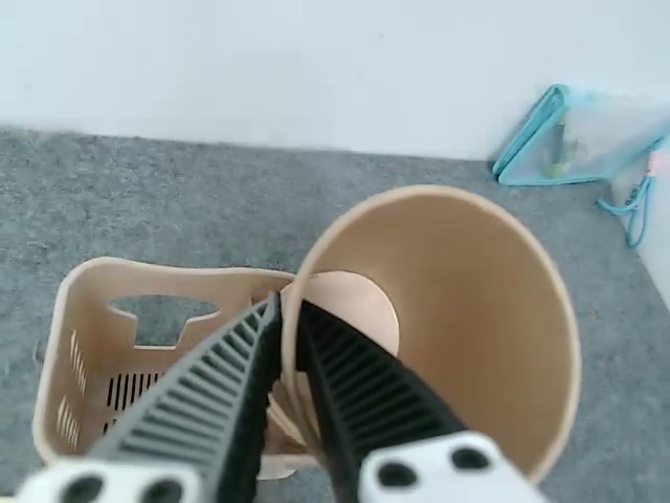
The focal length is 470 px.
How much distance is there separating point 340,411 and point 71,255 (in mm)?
312

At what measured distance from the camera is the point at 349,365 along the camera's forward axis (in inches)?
4.19

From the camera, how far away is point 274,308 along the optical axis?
0.418ft

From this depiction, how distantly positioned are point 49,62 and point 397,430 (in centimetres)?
36.4

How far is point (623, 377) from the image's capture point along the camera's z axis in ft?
1.534

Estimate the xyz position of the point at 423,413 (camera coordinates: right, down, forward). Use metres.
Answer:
(0.018, 0.031, 0.090)

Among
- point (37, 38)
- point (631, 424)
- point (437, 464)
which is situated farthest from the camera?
point (631, 424)

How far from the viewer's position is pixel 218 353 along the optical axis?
110 millimetres

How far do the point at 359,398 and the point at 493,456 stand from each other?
0.028 metres

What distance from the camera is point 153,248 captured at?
1.210 feet

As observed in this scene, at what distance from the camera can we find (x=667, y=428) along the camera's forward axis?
18.45 inches

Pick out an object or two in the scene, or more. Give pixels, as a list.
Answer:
- paper cup (470, 313)

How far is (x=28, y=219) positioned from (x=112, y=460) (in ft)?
1.068

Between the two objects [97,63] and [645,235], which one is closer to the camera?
[97,63]

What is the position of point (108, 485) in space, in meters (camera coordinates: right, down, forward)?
(-0.032, 0.035, 0.071)

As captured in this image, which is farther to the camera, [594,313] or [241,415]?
[594,313]

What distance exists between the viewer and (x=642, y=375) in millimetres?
481

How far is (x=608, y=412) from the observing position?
0.441 metres
